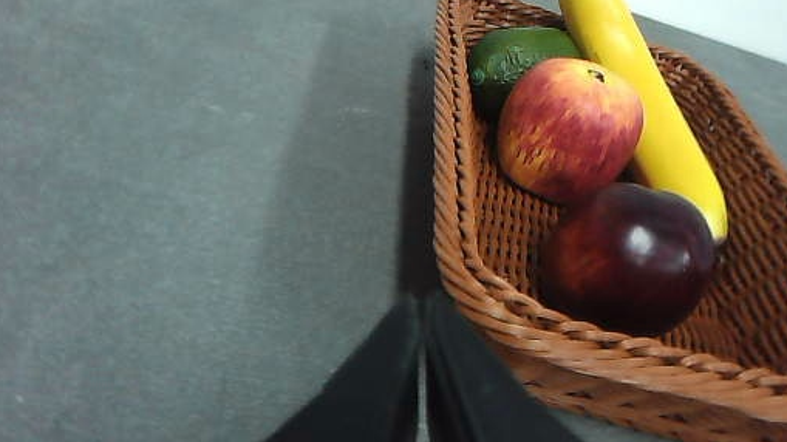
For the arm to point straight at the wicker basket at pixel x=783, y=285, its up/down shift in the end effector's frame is 10.3 centimetres down.
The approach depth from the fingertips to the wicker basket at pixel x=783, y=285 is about 17.7 centimetres.
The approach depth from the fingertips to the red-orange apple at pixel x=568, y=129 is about 20.9 centimetres.
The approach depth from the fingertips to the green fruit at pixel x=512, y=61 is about 27.8 centimetres.
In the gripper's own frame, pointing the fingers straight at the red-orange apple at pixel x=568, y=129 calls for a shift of 6.8 centimetres right and 3.8 centimetres down.
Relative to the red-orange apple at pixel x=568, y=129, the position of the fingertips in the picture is lower.
